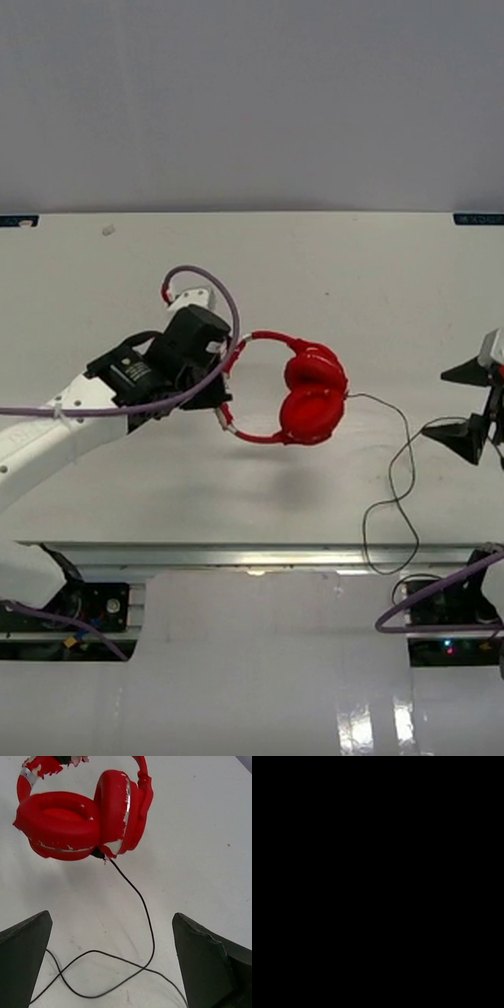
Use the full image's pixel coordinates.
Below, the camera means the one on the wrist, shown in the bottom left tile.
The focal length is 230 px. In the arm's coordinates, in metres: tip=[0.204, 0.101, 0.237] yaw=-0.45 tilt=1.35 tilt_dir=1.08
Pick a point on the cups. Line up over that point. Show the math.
Cups: pixel (68, 826)
Going straight down, the gripper lands at: (91, 967)
Error right in the picture: about -0.038 m
Error up in the picture: about 0.100 m
Picture right, in the arm's axes = (cos(yaw), sin(yaw)) = (cos(-0.45), sin(-0.45)) = (0.900, -0.435)
Picture up, in the arm's axes = (-sin(yaw), cos(yaw)) = (0.435, 0.900)
Move = error right * picture right + error up * picture up = -0.038 * (0.900, -0.435) + 0.100 * (0.435, 0.900) = (0.009, 0.107) m
Goal = tip + move = (0.204, 0.101) + (0.009, 0.107) = (0.213, 0.208) m
Distance to move = sqrt(0.009^2 + 0.107^2) = 0.107 m
Already lined up (within 0.02 m)? 0.107 >= 0.02, so no
